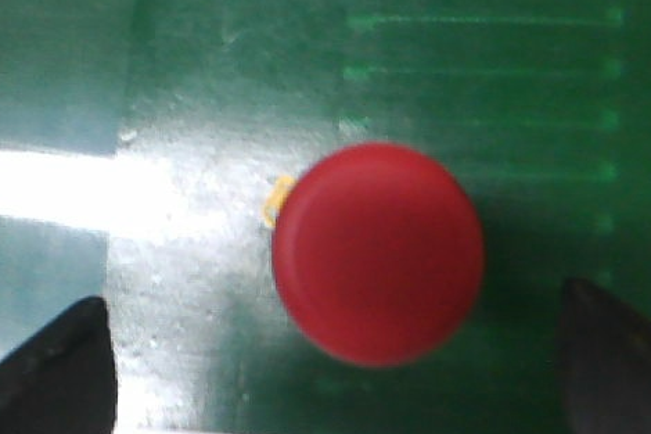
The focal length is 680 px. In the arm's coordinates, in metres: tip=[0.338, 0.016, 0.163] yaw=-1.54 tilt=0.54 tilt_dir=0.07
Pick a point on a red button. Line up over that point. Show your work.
Red button: pixel (377, 253)
Where the gripper would land: (347, 335)
Offset right in the image ≈ 0.006 m
Offset up in the image ≈ 0.015 m
Image right, in the arm's axes = (cos(yaw), sin(yaw)) = (cos(-1.54), sin(-1.54)) = (0.031, -1.000)
Image up, in the arm's axes = (-sin(yaw), cos(yaw)) = (1.000, 0.031)
Move = offset right × image right + offset up × image up = 0.006 × (0.031, -1.000) + 0.015 × (1.000, 0.031) = (0.015, -0.006) m
Goal = tip + move = (0.338, 0.016) + (0.015, -0.006) = (0.353, 0.010) m
Distance to move = √(0.015² + (-0.006)²) = 0.016 m
Lined up to begin with (within 0.02 m)? 0.016 < 0.02, so yes
